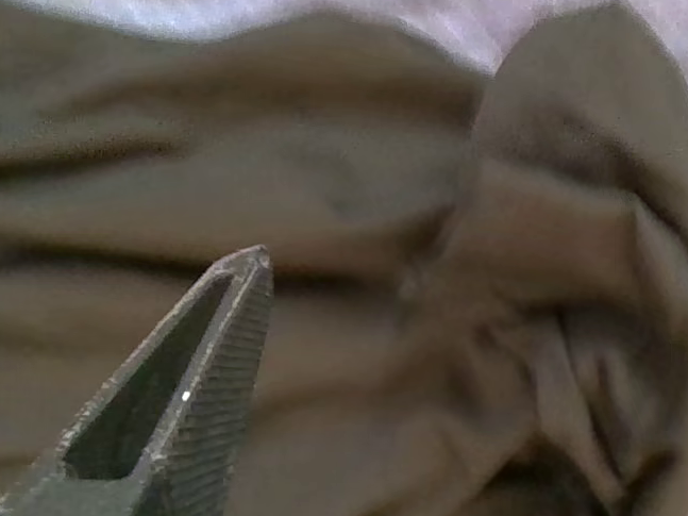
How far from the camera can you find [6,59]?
10.34 inches

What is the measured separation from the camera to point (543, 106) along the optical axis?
16.2 cm

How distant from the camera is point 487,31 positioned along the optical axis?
0.219 meters

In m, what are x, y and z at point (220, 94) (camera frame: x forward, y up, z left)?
(0.246, 0.056, 0.041)

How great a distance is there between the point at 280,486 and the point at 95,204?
0.387 feet

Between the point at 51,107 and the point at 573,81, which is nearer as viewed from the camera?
the point at 573,81

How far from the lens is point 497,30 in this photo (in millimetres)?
218

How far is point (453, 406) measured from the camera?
22.7 centimetres

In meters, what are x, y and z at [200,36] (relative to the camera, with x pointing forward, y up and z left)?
(0.244, 0.075, 0.047)

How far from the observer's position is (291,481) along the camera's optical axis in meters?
0.249

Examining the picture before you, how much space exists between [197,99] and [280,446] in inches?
4.90

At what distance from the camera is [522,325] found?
204 mm

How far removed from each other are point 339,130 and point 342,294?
0.188 feet

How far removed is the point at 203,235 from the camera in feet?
0.816

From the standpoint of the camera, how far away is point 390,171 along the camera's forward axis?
0.783 ft

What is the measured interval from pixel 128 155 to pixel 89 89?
25 mm

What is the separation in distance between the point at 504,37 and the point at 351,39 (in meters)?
0.050

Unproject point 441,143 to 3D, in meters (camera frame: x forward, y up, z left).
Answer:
(0.233, 0.039, -0.034)

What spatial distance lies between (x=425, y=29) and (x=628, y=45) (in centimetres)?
8.0
